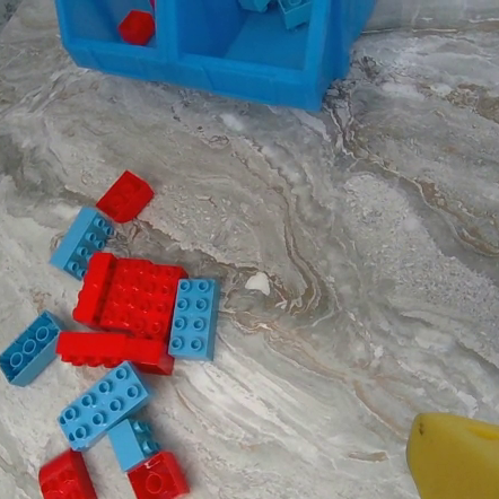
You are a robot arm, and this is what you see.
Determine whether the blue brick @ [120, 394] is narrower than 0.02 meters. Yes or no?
no
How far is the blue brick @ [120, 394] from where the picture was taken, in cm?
32.4 centimeters
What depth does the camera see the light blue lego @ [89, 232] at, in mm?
413 millimeters
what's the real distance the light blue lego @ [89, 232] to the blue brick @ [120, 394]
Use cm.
16.1 centimeters
